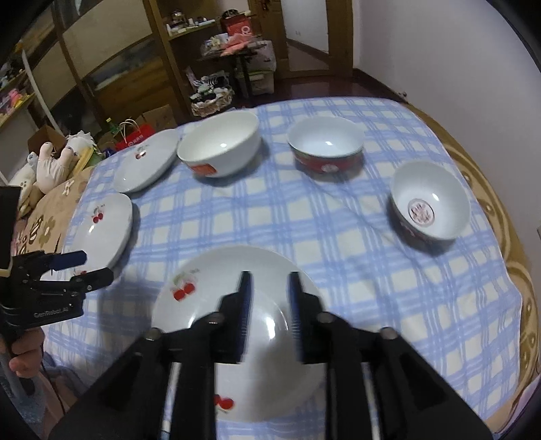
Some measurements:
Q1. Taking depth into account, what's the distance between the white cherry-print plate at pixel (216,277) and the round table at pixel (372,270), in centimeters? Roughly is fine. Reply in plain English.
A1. The segment joining the white cherry-print plate at pixel (216,277) and the round table at pixel (372,270) has a length of 17 cm.

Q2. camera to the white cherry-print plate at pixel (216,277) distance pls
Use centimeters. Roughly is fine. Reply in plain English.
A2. Along the camera's viewing axis, the white cherry-print plate at pixel (216,277) is 22 cm out.

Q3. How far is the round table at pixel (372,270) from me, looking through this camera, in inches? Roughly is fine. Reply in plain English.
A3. From the viewpoint of this photo, the round table at pixel (372,270) is 8 in away.

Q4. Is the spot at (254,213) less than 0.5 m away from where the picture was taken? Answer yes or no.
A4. yes

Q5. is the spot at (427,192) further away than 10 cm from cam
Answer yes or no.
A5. yes

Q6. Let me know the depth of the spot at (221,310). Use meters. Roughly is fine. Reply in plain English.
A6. Measured from the camera, the spot at (221,310) is 0.08 m away.

